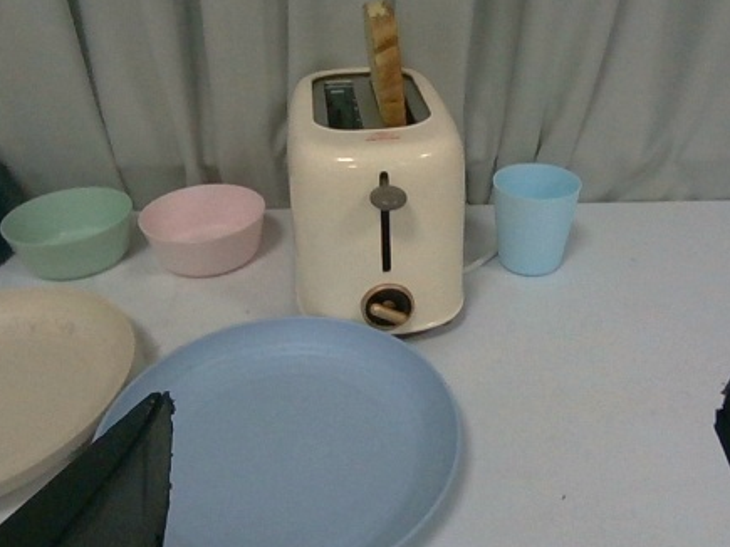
What is the true 3D distance from pixel x=0, y=279 to pixel x=495, y=470?
48.4 cm
Check whether the distance from the camera to pixel x=0, y=279 exceeds 30 cm. (yes/no)
yes
Tell me the distance from the viewpoint to pixel x=469, y=448.
44.1 cm
Please report how much more distance separates the camera from pixel x=495, y=470 than from pixel x=78, y=495.
34.8 cm
